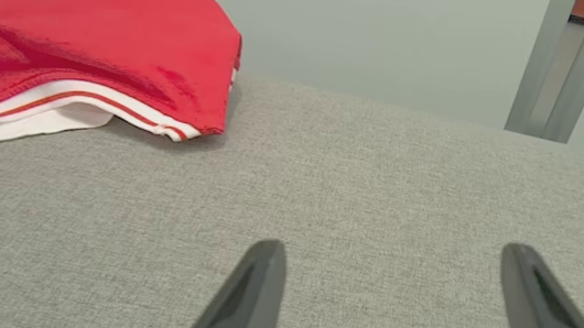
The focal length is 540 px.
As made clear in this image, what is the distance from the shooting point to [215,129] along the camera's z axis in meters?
0.344

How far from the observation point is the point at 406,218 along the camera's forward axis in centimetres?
30.6

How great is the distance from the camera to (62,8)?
0.396m

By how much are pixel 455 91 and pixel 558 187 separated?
1.336 ft

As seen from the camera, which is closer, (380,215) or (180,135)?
(380,215)

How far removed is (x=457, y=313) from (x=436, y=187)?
111 mm

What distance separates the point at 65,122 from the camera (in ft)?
1.182

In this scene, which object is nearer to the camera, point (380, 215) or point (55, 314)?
point (55, 314)

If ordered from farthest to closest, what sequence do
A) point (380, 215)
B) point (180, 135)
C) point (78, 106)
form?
point (78, 106)
point (180, 135)
point (380, 215)

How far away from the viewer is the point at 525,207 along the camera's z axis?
331mm

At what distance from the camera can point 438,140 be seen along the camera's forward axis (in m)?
0.409

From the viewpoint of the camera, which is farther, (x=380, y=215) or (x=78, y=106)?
(x=78, y=106)

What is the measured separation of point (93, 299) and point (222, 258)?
0.059 meters

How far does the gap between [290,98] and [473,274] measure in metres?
0.227

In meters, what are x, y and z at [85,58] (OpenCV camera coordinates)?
(-0.123, -0.062, 0.354)

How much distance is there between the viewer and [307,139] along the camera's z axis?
37.8 centimetres

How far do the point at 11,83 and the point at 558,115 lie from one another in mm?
664

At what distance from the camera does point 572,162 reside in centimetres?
41.0

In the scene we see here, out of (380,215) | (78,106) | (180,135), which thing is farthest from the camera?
(78,106)

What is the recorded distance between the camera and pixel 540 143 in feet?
1.465

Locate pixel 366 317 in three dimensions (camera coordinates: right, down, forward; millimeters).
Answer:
(34, 71, 239)

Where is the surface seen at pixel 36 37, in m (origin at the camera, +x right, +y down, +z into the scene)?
(-0.151, -0.074, 0.356)

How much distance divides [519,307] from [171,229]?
0.717ft
